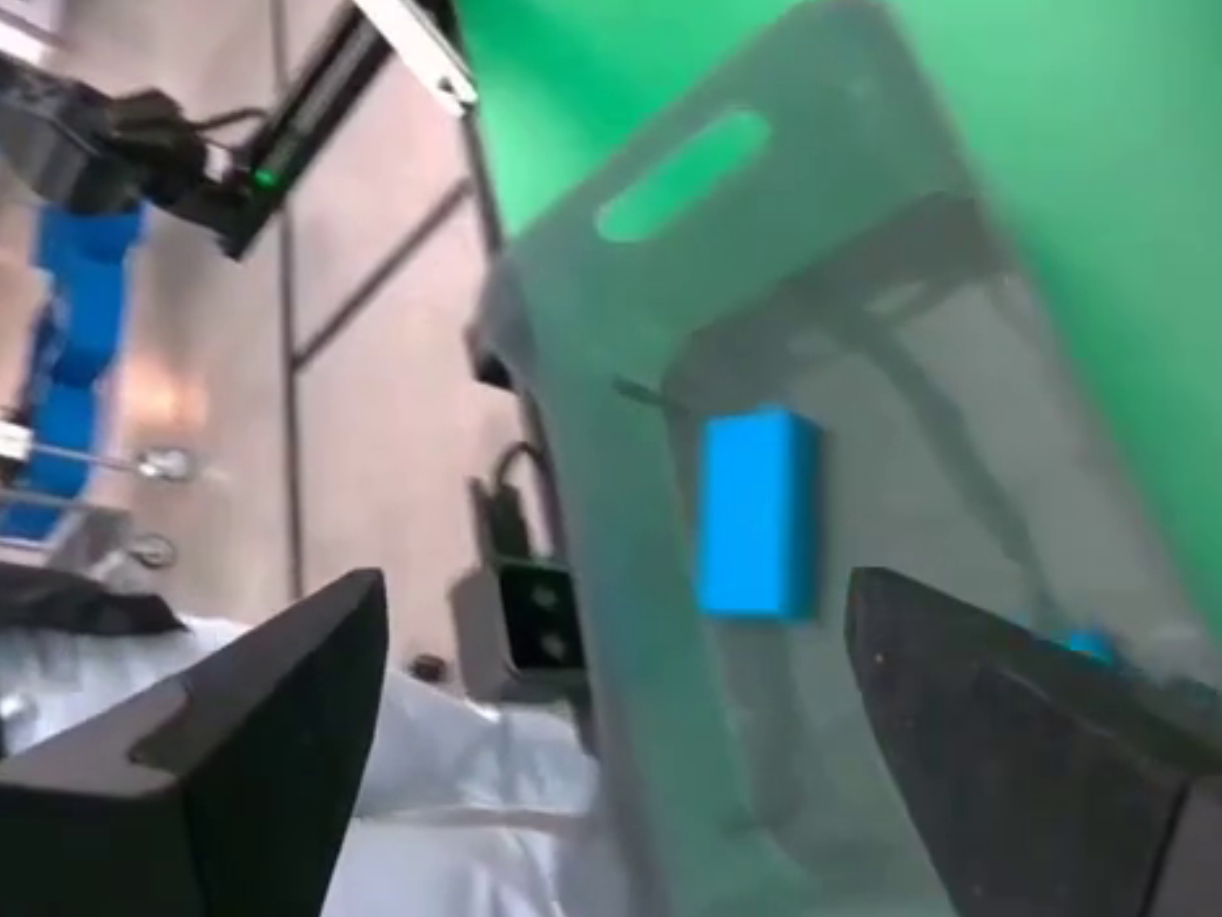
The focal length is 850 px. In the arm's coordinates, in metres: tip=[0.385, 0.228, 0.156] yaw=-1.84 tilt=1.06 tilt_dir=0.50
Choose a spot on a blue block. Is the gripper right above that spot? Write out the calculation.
Blue block: at (755, 581)
Spot straight below the gripper: (1076, 664)
Gap right in the picture ≈ -0.070 m
Gap up in the picture ≈ 0.026 m
Picture right, in the arm's axes = (cos(yaw), sin(yaw)) = (cos(-1.84), sin(-1.84)) = (-0.266, -0.964)
Picture up, in the arm's axes = (-sin(yaw), cos(yaw)) = (0.964, -0.266)
Move = gap right * picture right + gap up * picture up = -0.070 * (-0.266, -0.964) + 0.026 * (0.964, -0.266) = (0.044, 0.061) m
Goal = tip + move = (0.385, 0.228) + (0.044, 0.061) = (0.429, 0.289) m
Distance to move = sqrt(0.044^2 + 0.061^2) = 0.075 m
Lined up (within 0.02 m)? 0.075 >= 0.02, so no
